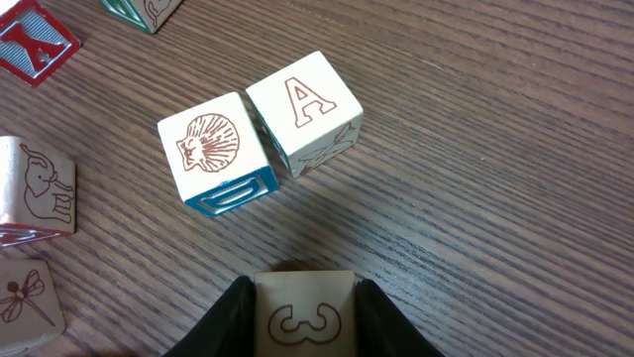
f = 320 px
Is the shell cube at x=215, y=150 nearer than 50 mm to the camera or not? no
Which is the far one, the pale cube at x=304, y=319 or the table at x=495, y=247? the table
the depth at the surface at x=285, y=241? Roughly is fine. 126 mm
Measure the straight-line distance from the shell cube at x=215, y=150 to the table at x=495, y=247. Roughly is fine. 111 mm
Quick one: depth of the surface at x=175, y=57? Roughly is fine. 152 mm
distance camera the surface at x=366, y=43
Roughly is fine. 153 mm
